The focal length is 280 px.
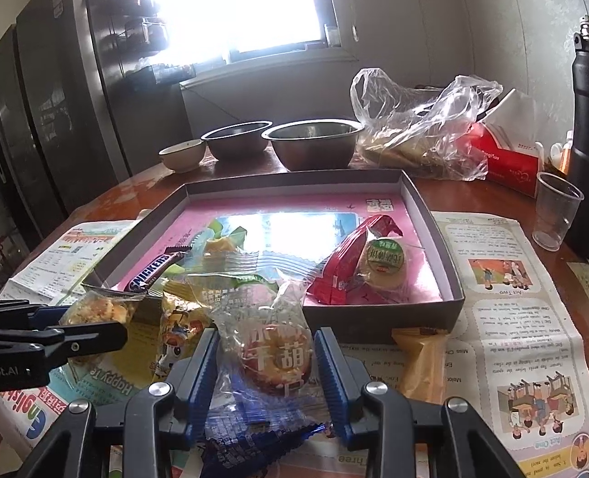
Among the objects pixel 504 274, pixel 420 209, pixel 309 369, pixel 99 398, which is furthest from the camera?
pixel 420 209

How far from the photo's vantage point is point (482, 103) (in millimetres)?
288

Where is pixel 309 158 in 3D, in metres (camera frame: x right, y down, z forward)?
(0.024, -0.122, 0.411)

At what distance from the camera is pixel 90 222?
17.39 inches

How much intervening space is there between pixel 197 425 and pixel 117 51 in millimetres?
1267

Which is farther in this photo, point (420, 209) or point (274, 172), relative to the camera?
point (274, 172)

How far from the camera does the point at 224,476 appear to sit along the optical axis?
0.323 feet

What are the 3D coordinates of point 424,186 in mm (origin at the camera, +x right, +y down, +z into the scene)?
(192, -79, 375)

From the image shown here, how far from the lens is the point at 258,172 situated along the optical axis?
50.4cm

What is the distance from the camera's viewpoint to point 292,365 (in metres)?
0.094

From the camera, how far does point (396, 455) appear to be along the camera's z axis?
0.047m

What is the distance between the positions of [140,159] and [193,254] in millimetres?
990

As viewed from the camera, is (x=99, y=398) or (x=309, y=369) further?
(x=99, y=398)

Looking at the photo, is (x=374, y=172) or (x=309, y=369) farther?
(x=374, y=172)

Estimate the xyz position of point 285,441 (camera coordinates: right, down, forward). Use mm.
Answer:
(-2, 97, 108)

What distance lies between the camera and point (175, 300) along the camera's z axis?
0.508ft

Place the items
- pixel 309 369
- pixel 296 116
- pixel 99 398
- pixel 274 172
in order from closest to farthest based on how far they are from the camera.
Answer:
pixel 309 369, pixel 99 398, pixel 274 172, pixel 296 116

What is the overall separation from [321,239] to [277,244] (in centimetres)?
4.3

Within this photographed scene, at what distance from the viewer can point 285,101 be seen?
1282 mm

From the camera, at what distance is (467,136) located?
316 millimetres

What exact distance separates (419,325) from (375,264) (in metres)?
0.053

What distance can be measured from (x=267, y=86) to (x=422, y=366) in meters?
1.408

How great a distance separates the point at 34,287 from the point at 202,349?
0.386m
